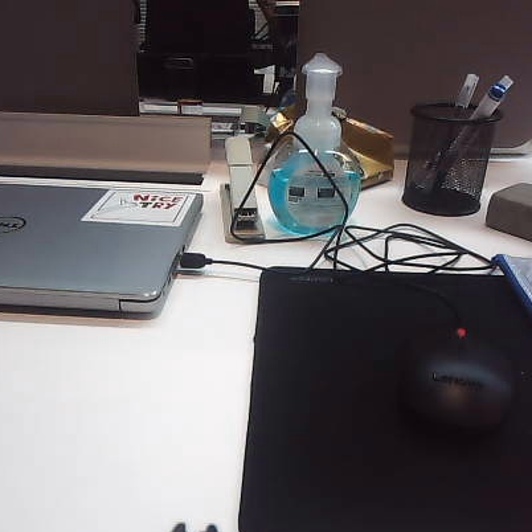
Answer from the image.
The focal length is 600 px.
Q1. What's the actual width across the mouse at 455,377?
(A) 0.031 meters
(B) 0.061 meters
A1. (B) 0.061 meters

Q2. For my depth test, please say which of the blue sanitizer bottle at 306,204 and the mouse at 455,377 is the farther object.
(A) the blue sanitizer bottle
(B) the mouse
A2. (A) the blue sanitizer bottle

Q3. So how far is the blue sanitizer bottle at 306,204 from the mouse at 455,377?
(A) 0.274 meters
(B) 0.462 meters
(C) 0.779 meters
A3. (A) 0.274 meters

